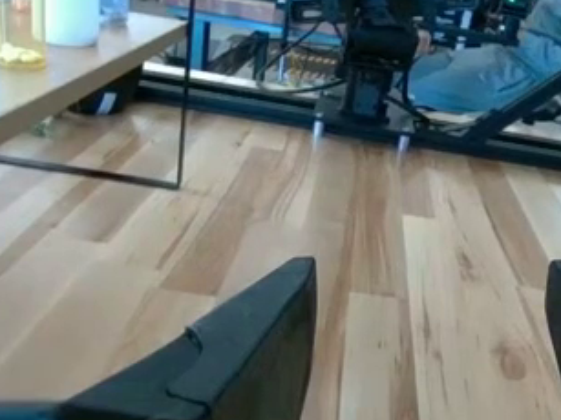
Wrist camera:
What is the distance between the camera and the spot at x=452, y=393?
Roughly 342 mm.
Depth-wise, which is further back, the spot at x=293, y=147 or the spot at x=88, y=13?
The spot at x=293, y=147.
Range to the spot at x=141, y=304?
Roughly 399 mm.
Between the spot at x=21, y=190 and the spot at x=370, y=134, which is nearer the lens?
The spot at x=21, y=190.
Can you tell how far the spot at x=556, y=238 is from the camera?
Roughly 541 mm.
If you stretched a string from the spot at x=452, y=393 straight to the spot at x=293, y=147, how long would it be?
Roughly 397 mm.
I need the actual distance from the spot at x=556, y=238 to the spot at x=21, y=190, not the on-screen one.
Roughly 475 mm.
